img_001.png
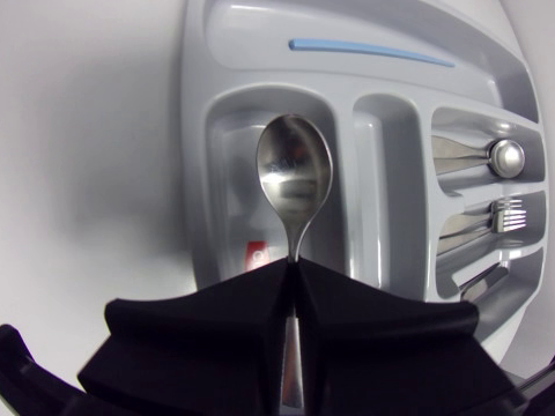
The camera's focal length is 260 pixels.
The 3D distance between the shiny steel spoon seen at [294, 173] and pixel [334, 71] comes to 10 centimetres.
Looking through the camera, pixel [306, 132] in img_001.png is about 10 centimetres away.
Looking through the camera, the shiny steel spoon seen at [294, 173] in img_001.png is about 10 centimetres away.
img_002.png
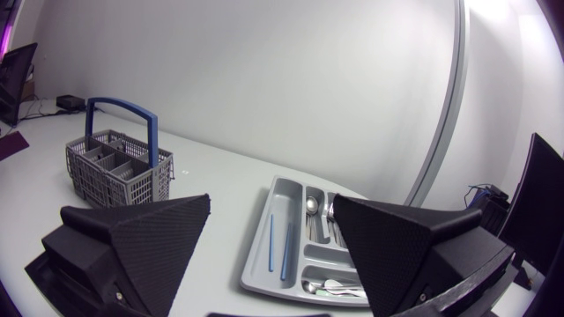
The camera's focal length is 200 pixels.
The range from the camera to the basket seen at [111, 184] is 24 centimetres.
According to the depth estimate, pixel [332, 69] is 71 centimetres from the camera.
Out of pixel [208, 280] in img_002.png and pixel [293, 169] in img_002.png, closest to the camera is pixel [208, 280] in img_002.png.
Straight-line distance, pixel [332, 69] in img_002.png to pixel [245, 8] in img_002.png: 42 centimetres.
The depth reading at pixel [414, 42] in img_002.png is 63 centimetres.
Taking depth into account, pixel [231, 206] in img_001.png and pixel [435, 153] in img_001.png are 16 centimetres apart.
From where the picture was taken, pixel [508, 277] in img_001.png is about 22 centimetres away.
